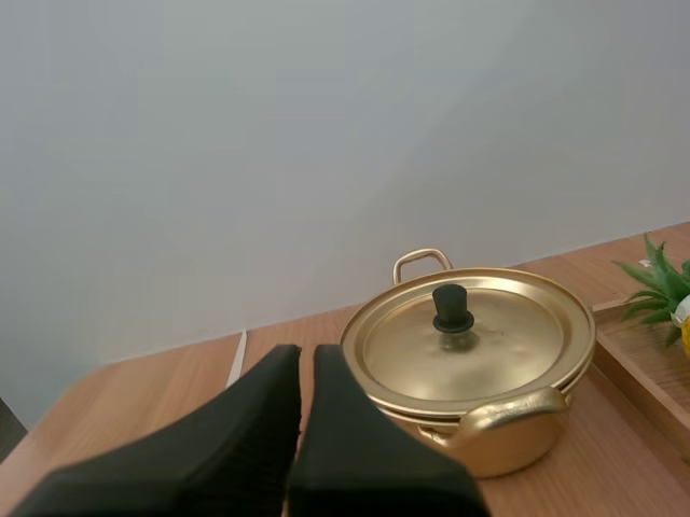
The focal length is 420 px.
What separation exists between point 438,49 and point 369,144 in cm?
11.4

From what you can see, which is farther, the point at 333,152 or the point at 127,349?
the point at 127,349

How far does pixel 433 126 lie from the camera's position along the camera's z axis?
1.433ft

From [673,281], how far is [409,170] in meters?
0.26

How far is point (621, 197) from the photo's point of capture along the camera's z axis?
480 millimetres

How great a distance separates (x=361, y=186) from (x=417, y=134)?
3.17 inches

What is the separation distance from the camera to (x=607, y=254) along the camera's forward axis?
1.550 ft

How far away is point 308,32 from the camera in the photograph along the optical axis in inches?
15.57

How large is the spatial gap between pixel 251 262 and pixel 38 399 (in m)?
0.35

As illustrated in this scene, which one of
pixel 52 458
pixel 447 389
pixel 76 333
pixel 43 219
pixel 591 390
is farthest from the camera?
pixel 76 333

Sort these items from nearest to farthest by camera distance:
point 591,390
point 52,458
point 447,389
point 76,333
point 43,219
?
1. point 447,389
2. point 591,390
3. point 52,458
4. point 43,219
5. point 76,333

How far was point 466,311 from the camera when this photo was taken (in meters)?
0.29

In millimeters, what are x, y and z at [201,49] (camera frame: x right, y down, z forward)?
(-144, -198, 394)

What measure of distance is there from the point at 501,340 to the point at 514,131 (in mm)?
271

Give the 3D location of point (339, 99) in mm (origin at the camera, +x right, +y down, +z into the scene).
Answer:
(-14, -159, 421)

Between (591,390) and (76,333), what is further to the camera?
(76,333)

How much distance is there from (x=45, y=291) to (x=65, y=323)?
0.04m

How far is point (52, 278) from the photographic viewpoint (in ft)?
1.56

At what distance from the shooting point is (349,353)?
0.30 metres

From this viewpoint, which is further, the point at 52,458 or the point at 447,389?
the point at 52,458

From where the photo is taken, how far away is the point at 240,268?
48.7 cm

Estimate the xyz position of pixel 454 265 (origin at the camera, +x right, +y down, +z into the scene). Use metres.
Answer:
(0.122, 0.010, 0.502)

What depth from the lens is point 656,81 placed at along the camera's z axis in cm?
43.2
